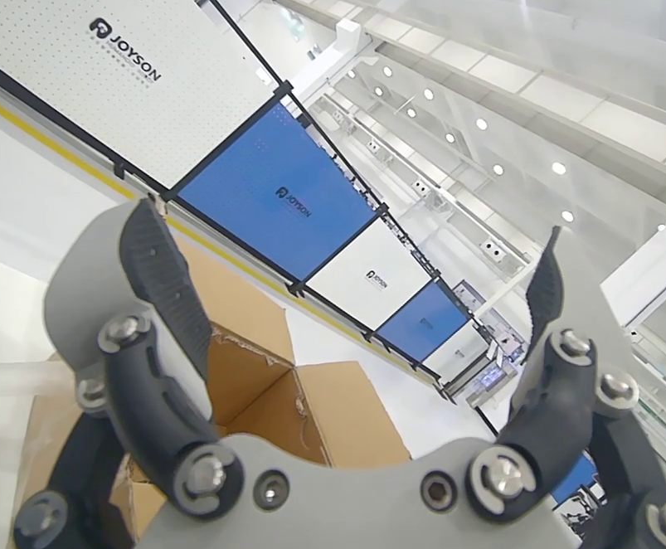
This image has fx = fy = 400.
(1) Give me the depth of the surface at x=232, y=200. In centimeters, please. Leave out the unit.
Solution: 286.2
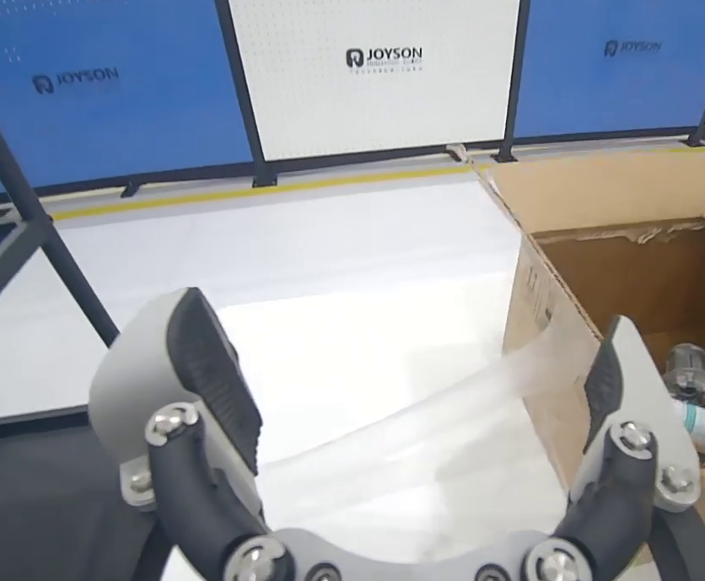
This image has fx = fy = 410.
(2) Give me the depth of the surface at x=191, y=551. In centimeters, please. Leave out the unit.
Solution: 6.7
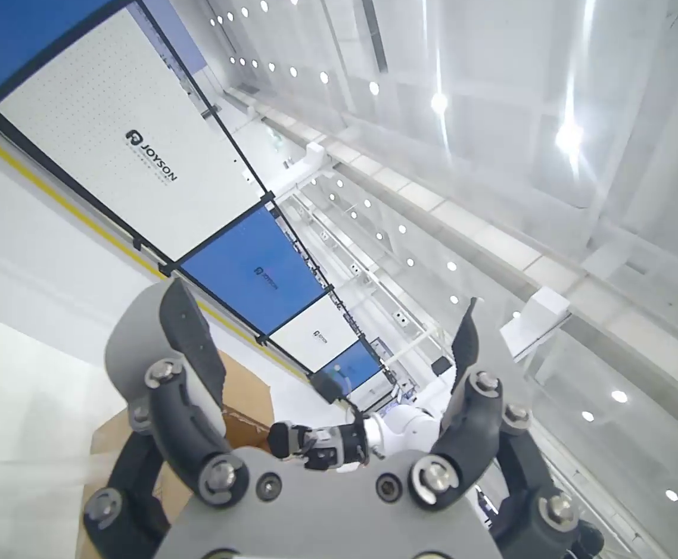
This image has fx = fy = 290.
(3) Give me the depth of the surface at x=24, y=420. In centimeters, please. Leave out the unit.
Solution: 34.2
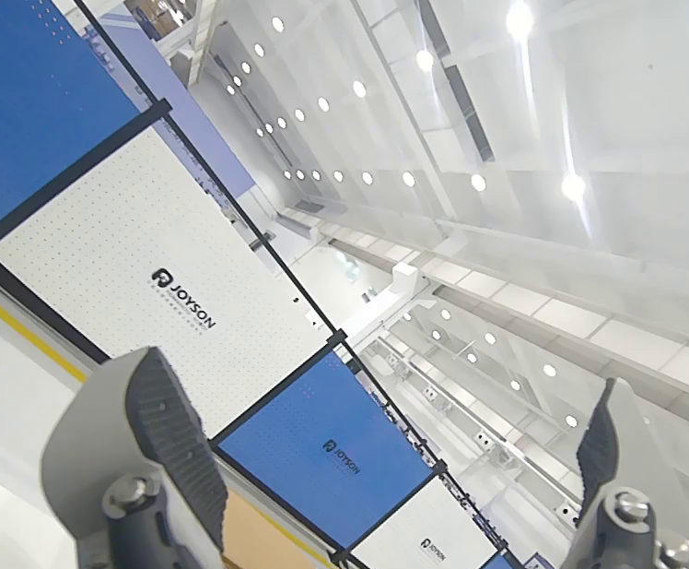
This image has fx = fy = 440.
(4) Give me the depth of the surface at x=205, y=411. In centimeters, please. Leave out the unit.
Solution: 262.2
